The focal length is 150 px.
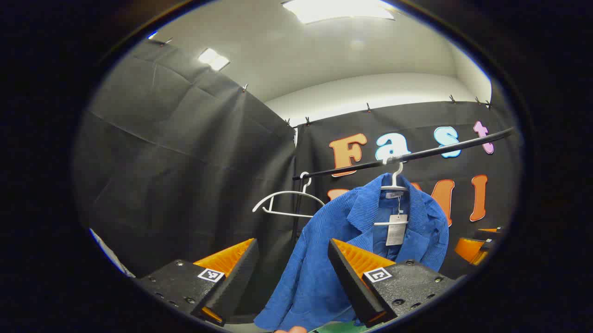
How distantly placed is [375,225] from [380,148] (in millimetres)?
682

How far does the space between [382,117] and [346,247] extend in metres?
1.058

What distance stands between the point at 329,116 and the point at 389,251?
1205 mm

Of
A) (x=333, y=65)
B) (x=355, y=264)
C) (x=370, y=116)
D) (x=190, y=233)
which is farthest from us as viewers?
(x=333, y=65)

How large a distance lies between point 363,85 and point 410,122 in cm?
135.0

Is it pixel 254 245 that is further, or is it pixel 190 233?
pixel 190 233

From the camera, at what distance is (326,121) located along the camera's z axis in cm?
116.4

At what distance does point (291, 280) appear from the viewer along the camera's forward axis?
222mm

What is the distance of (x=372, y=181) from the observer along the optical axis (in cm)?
28.9

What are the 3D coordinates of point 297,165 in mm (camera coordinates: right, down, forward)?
(14, -32, 1162)

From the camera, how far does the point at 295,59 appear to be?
159.0 centimetres

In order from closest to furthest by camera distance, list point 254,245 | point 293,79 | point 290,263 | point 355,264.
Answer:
point 355,264, point 254,245, point 290,263, point 293,79

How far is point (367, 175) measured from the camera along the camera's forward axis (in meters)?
0.791

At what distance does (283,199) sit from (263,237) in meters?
0.323

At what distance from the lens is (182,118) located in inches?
18.84

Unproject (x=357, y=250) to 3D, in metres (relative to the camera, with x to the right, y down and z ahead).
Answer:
(0.057, 0.084, 0.106)

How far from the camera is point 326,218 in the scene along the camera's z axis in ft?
0.906

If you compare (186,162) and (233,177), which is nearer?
(186,162)

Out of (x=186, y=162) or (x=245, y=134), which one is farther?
(x=245, y=134)

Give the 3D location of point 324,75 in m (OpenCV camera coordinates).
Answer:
(0.467, -1.701, 1.899)

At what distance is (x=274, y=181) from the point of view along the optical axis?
951 mm

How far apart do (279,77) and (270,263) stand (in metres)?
2.727

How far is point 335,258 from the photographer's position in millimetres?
110
